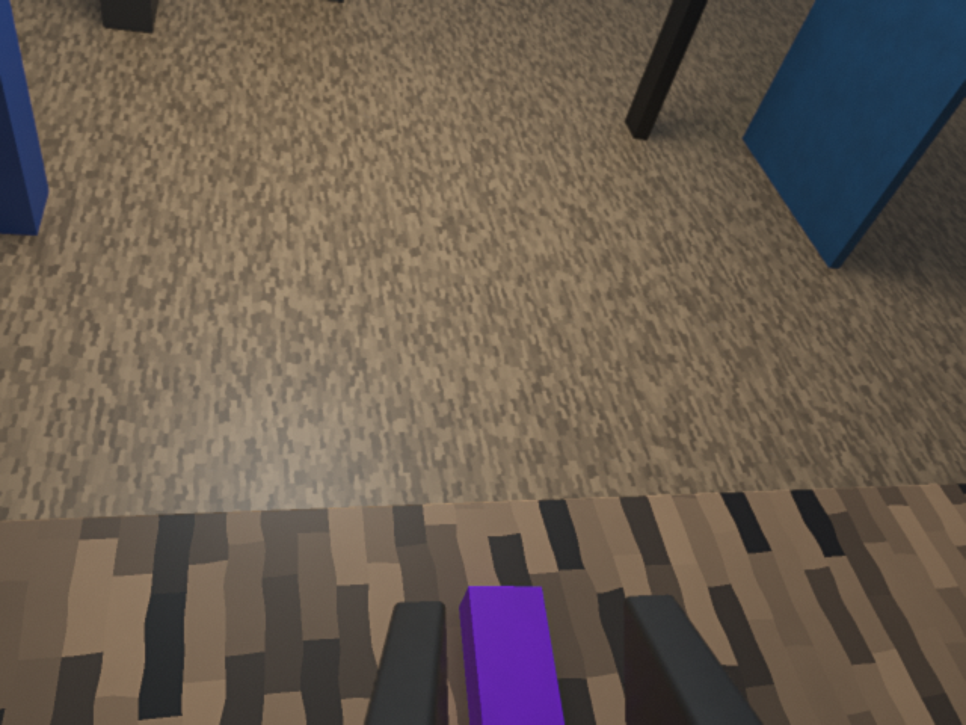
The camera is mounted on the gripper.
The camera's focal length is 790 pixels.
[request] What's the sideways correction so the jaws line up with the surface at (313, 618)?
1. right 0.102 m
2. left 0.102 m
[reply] 2.
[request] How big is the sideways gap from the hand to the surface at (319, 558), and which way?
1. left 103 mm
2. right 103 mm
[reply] 1.
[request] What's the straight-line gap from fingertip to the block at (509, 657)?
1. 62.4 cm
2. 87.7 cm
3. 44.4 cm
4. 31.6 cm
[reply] 4.
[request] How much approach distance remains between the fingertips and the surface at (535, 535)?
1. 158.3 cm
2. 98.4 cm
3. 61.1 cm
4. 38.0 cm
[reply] 4.
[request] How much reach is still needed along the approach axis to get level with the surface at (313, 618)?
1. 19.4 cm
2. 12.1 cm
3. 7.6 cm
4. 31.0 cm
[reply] 4.
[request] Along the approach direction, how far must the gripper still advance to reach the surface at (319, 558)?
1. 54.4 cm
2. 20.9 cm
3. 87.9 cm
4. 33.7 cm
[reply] 4.
